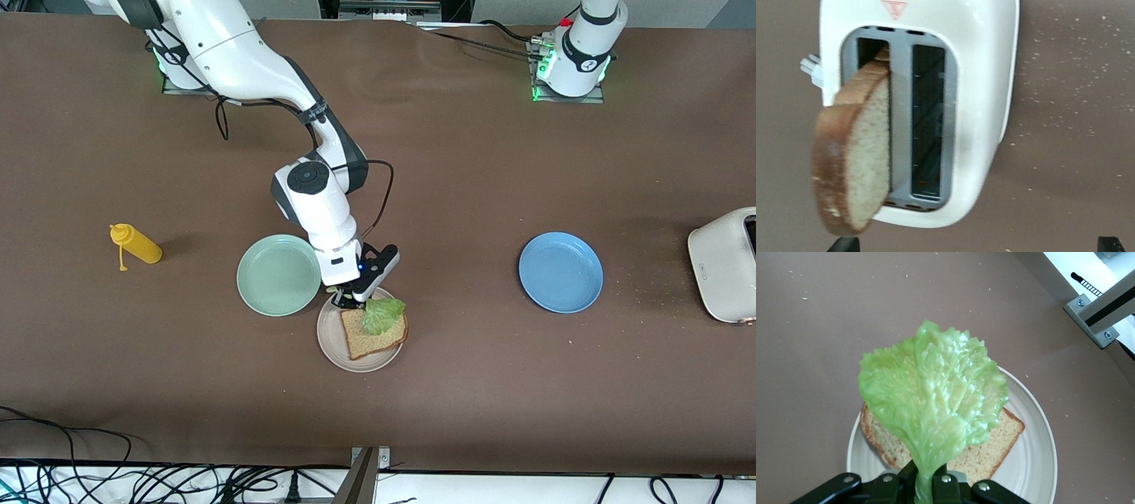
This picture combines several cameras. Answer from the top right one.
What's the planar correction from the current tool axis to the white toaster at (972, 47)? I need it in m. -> 0.01 m to the left / 0.08 m up.
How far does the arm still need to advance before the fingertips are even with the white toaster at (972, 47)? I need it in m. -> 0.12 m.
